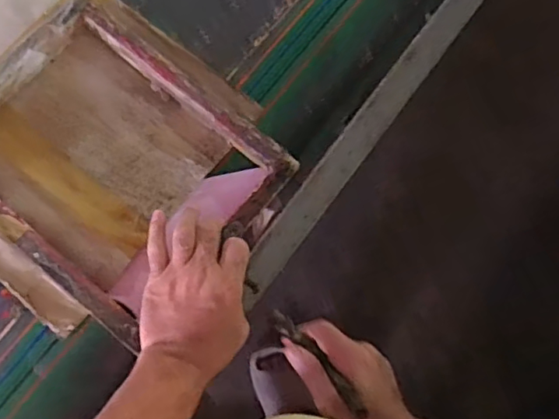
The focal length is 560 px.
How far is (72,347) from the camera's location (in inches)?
21.86

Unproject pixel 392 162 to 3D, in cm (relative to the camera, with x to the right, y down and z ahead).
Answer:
(28.6, -12.9, 156.1)

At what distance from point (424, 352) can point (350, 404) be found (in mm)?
1037

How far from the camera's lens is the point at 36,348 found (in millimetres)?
558

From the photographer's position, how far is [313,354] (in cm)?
58.7

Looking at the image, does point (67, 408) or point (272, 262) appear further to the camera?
point (272, 262)

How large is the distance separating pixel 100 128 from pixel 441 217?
1125 millimetres

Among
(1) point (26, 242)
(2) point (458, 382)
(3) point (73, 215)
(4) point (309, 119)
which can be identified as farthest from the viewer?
(2) point (458, 382)

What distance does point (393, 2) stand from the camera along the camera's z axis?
736 mm

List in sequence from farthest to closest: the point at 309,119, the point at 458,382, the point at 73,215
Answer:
the point at 458,382, the point at 309,119, the point at 73,215

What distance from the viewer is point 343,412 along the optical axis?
1.822 feet

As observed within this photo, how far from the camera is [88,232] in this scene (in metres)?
0.587

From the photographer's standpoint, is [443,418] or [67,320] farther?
[443,418]

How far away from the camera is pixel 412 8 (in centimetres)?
73.9

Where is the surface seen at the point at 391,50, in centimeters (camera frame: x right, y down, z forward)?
(13.4, -20.0, 72.6)

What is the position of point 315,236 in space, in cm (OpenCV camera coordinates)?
(8.6, 6.9, 154.0)

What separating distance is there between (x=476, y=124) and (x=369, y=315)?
0.582m

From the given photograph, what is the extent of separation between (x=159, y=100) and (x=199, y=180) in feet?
0.362

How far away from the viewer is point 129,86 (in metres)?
0.640

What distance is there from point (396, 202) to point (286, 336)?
40.22 inches

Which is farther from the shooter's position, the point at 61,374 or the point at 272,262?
the point at 272,262

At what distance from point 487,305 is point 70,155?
1.204m

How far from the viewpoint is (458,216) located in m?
1.559
